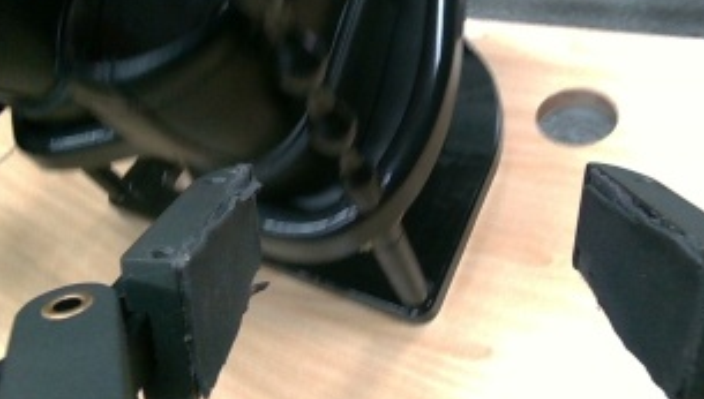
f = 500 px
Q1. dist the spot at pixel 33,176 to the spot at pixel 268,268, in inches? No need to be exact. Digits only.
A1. 11

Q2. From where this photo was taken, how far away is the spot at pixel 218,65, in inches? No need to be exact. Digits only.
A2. 6

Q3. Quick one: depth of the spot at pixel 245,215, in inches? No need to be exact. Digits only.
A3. 4

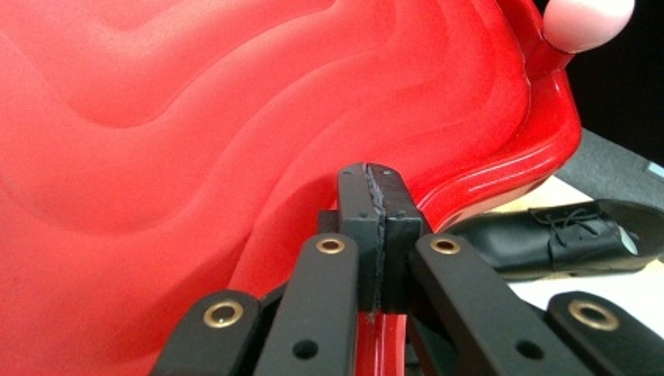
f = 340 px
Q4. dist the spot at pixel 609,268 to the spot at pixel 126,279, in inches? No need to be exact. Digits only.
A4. 20

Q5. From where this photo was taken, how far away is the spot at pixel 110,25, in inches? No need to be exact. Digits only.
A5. 4

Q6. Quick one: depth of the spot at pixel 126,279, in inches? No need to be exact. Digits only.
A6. 3

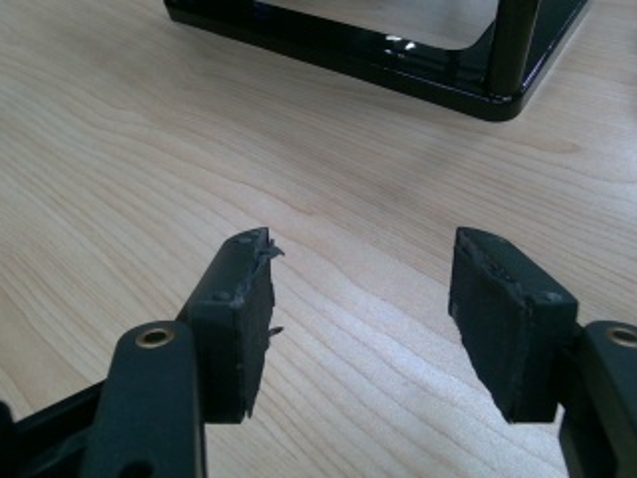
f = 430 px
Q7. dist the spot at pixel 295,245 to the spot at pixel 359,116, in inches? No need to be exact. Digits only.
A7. 3

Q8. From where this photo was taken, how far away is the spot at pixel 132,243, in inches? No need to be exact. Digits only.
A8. 9

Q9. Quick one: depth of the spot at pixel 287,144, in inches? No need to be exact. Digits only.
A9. 9

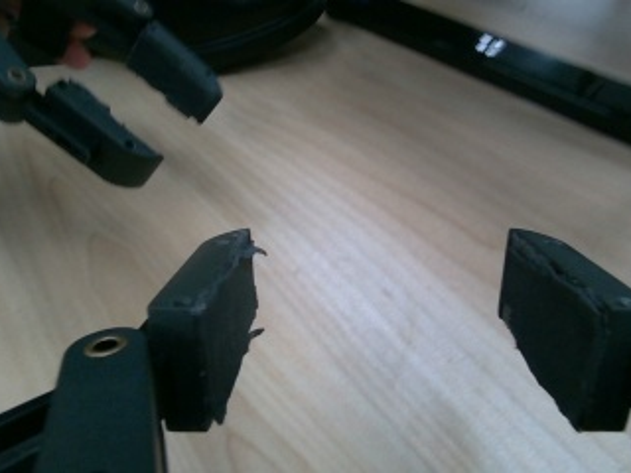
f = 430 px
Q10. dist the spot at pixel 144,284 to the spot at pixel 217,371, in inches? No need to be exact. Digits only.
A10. 6

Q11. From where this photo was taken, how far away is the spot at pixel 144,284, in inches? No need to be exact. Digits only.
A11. 8

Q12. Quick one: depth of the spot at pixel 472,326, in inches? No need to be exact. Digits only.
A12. 6

